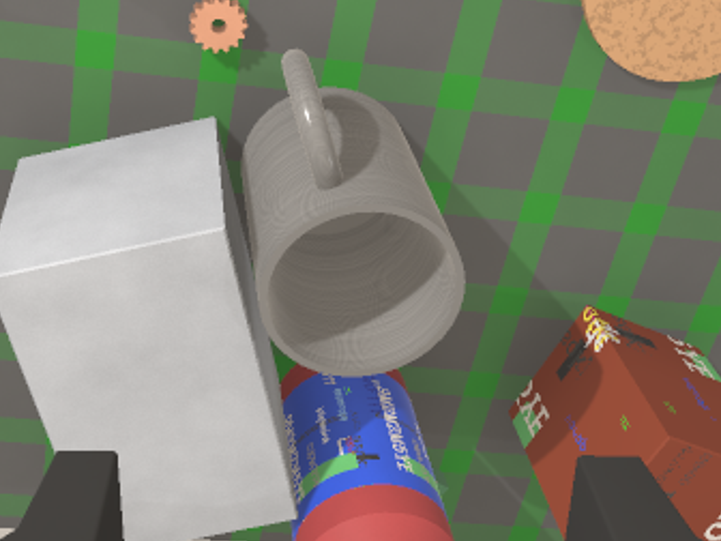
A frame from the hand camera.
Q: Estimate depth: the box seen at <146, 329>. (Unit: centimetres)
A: Estimated at 35.6 cm.
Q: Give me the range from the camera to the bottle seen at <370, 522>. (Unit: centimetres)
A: Close to 40.2 cm.
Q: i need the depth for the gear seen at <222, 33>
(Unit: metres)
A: That's 0.386 m.
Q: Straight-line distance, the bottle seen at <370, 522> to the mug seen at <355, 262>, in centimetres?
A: They're about 10.3 cm apart.
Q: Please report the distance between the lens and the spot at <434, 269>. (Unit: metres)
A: I'd say 0.384 m.
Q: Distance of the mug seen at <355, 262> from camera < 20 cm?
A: no
